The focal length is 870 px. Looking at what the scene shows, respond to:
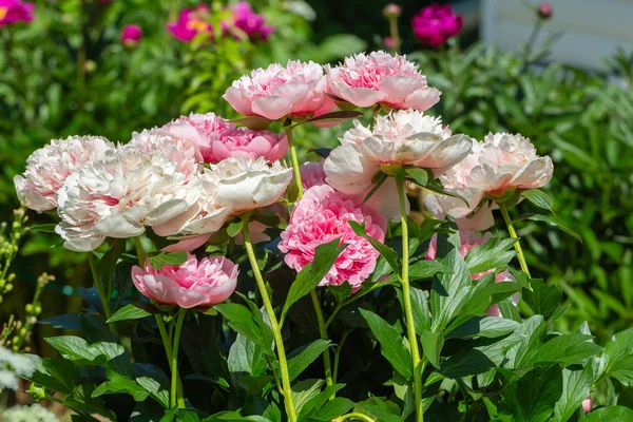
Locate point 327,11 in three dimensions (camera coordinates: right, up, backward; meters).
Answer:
(0.08, 1.52, -6.63)

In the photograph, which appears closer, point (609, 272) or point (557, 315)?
point (557, 315)

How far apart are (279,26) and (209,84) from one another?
70.2 inches

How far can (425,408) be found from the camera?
0.97 m

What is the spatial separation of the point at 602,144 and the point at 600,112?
0.31m

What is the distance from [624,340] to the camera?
1.11m

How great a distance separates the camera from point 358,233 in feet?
3.09

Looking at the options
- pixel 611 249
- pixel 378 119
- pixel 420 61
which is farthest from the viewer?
pixel 420 61

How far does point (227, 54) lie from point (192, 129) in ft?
7.40

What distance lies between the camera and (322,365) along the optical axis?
45.6 inches

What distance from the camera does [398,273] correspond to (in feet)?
3.10

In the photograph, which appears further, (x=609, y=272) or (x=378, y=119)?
(x=609, y=272)

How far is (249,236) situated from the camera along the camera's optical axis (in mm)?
1054

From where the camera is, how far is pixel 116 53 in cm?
381

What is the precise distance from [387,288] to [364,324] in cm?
13

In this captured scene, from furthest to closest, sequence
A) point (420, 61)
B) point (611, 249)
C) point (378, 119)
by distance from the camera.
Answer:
point (420, 61) → point (611, 249) → point (378, 119)

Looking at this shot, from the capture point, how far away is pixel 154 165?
0.92 metres

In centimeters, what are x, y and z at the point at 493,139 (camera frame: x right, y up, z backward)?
(22, 9, -110)

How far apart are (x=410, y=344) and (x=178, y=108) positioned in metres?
2.53

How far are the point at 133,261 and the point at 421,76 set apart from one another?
46 cm

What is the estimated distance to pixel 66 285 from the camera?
3.19 metres

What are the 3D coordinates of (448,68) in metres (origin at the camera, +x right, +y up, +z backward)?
(0.45, 0.48, -2.95)

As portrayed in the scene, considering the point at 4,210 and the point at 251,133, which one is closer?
the point at 251,133
